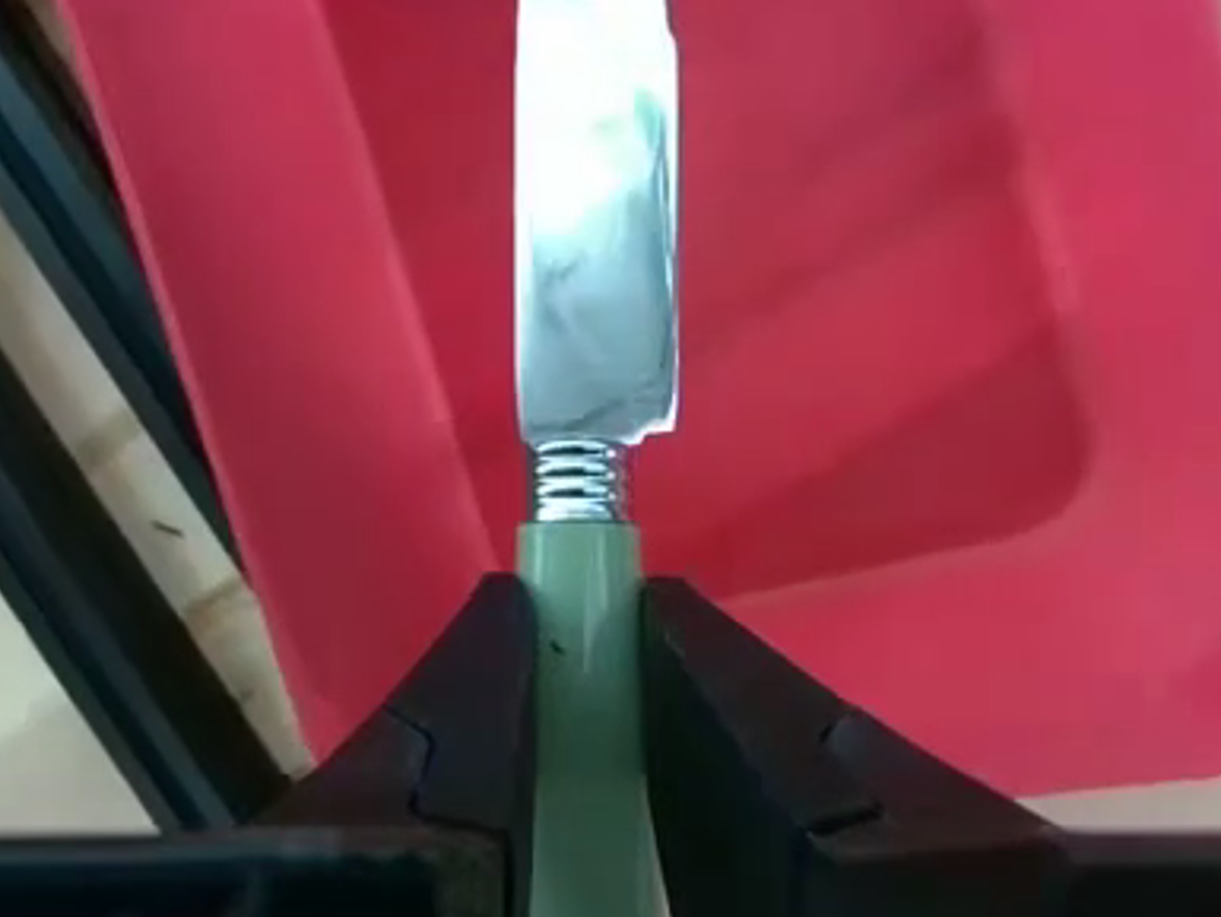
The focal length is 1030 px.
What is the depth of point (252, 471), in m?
0.16
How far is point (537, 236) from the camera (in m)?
0.11
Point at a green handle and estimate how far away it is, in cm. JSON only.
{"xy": [597, 909], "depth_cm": 9.5}
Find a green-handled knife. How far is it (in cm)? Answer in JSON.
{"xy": [597, 68], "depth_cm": 11.2}
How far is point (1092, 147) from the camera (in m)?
0.16
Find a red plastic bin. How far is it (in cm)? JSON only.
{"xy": [984, 483], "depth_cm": 17.9}
